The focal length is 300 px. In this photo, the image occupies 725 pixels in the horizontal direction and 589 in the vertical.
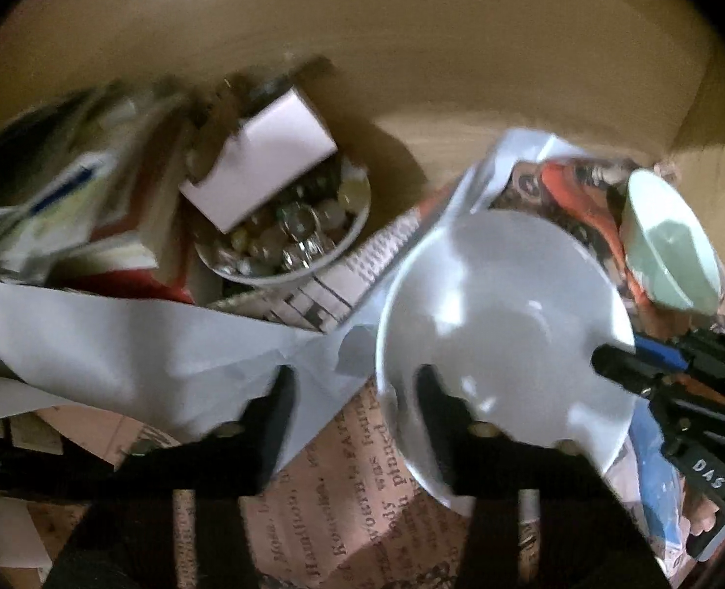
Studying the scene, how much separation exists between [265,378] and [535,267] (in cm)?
16.1

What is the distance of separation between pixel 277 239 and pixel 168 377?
0.311ft

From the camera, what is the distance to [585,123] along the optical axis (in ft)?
0.61

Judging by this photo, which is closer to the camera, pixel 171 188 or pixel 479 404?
pixel 171 188

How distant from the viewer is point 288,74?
14.1cm

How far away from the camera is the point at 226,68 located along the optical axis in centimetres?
12.6

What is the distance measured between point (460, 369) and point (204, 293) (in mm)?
145

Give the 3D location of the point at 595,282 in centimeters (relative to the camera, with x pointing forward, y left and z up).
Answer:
(13.2, -13.1, 0.7)

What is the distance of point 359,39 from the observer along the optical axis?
12.8 cm

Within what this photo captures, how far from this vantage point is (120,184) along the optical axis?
8.2cm

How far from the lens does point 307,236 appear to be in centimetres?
14.5

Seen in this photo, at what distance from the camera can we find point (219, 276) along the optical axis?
6.31 inches

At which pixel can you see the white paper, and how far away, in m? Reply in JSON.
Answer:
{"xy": [112, 341], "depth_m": 0.102}

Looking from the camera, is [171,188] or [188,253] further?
[188,253]

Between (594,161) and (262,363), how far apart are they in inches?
14.19

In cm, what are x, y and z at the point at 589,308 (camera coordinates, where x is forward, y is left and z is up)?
(13.7, -13.1, -0.8)

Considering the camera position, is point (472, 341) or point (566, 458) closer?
point (566, 458)

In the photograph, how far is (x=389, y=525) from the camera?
119 millimetres
